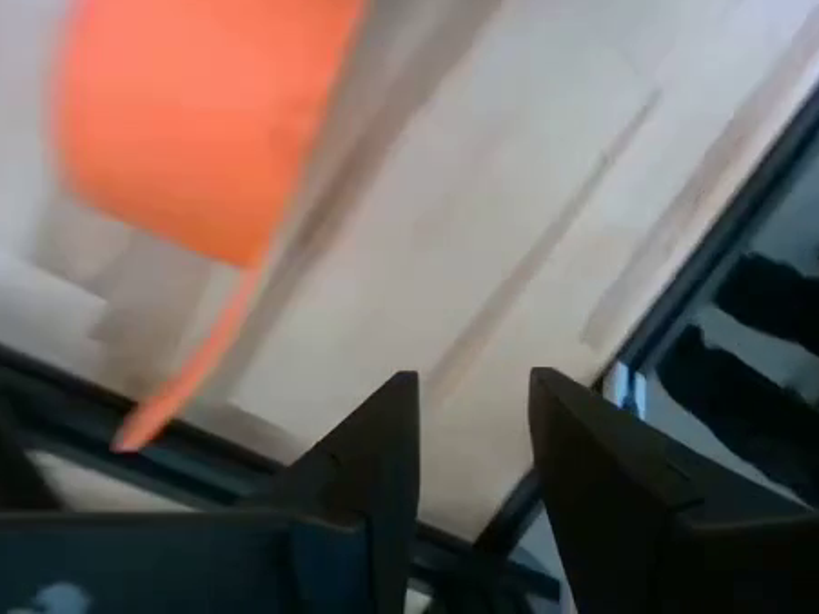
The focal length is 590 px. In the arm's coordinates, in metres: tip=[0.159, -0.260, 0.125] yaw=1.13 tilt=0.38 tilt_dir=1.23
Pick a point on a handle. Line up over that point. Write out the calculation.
Handle: at (187, 369)
Going straight down, the gripper lands at: (326, 253)
Error right in the picture ≈ -0.053 m
Error up in the picture ≈ -0.039 m
Picture right, in the arm's axes = (cos(yaw), sin(yaw)) = (cos(1.13), sin(1.13)) = (0.427, 0.904)
Picture up, in the arm's axes = (-sin(yaw), cos(yaw)) = (-0.904, 0.427)
Move = error right × picture right + error up × picture up = -0.053 × (0.427, 0.904) + (-0.039) × (-0.904, 0.427) = (0.013, -0.065) m
Goal = tip + move = (0.159, -0.260) + (0.013, -0.065) = (0.172, -0.325) m
Distance to move = √(0.013² + (-0.065)²) = 0.066 m
Lined up before the move (within 0.02 m)? 0.066 ≥ 0.02, so no
